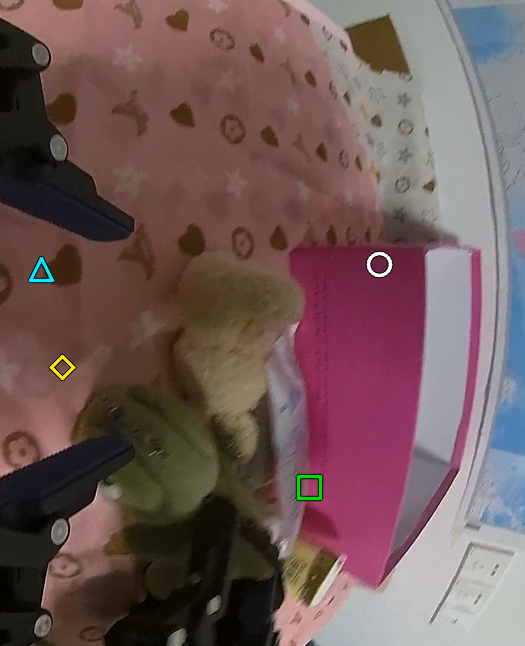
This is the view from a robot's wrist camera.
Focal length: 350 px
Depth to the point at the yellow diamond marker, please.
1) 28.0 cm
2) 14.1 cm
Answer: 2
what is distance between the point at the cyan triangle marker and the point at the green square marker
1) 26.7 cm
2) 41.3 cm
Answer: 1
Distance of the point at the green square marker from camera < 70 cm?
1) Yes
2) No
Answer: 1
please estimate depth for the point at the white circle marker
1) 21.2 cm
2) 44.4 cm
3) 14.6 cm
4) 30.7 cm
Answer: 1
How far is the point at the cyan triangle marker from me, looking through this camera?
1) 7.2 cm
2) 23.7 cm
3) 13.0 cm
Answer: 3
